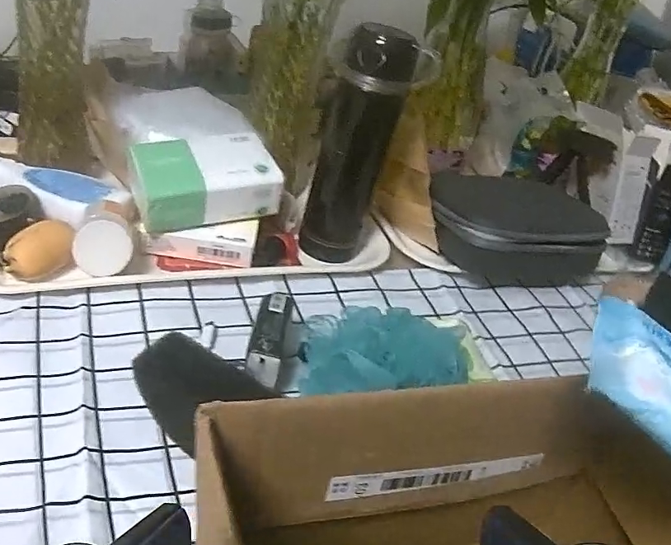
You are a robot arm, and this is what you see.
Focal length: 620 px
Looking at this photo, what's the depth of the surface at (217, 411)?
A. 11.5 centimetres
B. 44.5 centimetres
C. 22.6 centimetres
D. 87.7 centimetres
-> C
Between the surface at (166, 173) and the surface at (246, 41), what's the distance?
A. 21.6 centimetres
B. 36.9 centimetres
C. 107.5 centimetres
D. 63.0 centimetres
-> D
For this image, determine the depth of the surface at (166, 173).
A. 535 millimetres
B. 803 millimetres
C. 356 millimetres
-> A
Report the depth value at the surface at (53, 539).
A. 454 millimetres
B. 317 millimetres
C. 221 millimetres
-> B
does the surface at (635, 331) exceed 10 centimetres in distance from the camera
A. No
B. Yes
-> B
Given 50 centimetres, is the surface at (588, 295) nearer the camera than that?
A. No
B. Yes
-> A
